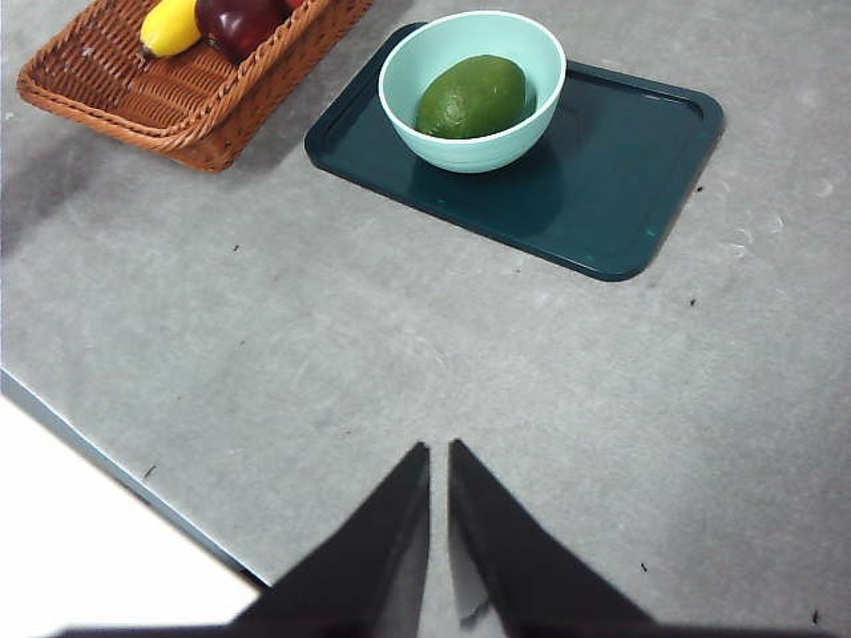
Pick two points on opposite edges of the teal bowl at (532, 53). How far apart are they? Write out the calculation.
Physical size ≈ 12.0 cm
Edges: (402, 137), (553, 36)
Size in the image = √((553 - 402)² + (137 - 36)²) = 182 px
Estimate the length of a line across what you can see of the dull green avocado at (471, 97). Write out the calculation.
Physical size ≈ 6.8 cm
Edges: (422, 97), (525, 97)
Size in the image = 525 - 422 = 103 px
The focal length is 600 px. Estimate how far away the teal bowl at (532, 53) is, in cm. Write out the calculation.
Distance from the camera = focal length × physical size / size in the image = 600 × 12.0 / 182 = 39.6 cm
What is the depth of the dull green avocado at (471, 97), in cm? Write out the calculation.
Distance from the camera = focal length × physical size / size in the image = 600 × 6.8 / 103 = 39.6 cm
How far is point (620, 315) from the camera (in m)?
0.355
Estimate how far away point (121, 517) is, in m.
0.340
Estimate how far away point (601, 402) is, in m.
0.331
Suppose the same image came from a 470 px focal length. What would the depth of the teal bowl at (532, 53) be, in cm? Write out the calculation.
Distance from the camera = focal length × physical size / size in the image = 470 × 12.0 / 182 = 31.0 cm
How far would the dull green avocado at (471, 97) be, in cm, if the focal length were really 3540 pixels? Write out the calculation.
Distance from the camera = focal length × physical size / size in the image = 3540 × 6.8 / 103 = 233.7 cm
